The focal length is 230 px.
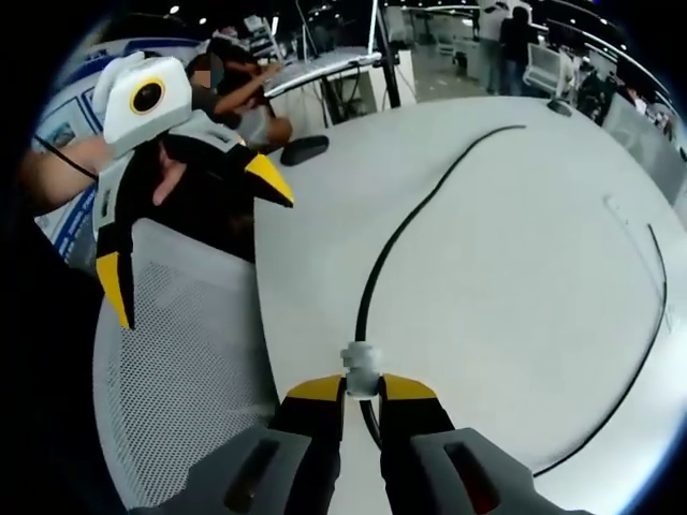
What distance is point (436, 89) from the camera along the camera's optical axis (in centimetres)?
221.7

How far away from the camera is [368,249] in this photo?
0.258 meters

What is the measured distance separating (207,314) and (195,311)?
1.6 cm

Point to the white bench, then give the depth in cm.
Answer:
(515, 279), 19.7 cm

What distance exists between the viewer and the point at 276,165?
1.359 feet

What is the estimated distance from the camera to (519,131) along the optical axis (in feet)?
1.090

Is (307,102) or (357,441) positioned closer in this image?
(357,441)

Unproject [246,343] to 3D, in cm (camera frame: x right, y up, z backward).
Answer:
(-12.8, -9.3, -23.9)

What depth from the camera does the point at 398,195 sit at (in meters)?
0.292

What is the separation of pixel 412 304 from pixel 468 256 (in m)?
0.082

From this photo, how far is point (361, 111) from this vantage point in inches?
75.54

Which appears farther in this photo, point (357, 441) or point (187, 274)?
point (187, 274)

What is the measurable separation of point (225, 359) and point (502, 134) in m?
0.597

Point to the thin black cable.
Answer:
[371,283]

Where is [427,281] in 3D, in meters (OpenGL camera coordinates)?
(0.075, -0.016, -0.222)

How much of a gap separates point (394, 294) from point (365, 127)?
379 millimetres

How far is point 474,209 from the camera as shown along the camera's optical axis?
25.3 centimetres

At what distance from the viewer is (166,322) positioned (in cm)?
17.7

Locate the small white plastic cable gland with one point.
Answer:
[364,364]

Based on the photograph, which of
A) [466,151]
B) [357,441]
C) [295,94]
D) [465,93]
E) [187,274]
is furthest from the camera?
[465,93]
